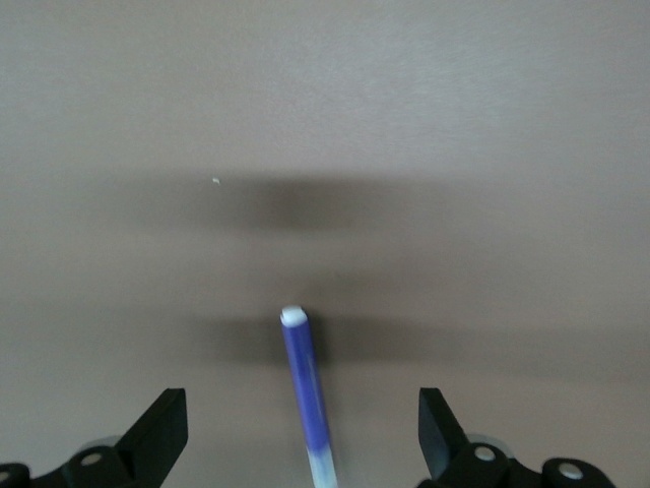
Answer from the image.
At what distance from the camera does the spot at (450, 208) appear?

8.1 inches

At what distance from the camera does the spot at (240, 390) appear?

9.6 inches

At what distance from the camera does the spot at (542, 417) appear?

9.4 inches

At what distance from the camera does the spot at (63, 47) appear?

7.6 inches

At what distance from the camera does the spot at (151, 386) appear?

9.8 inches

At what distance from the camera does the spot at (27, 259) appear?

8.9 inches

